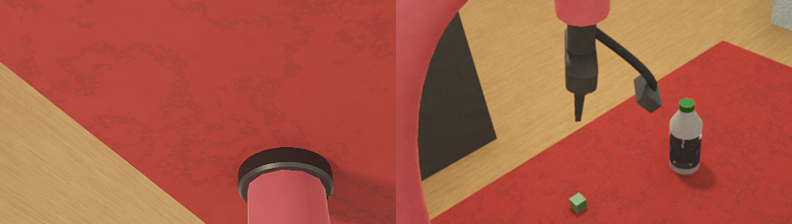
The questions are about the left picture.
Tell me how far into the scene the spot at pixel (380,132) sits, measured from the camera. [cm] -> Depth: 43.3 centimeters.
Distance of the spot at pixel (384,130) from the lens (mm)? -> 431 millimeters or so.
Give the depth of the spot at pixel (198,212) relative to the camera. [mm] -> Close to 552 millimeters.
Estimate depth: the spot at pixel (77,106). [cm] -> It's about 42.5 centimeters away.
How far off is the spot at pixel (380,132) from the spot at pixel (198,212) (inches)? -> I get 8.6 inches.
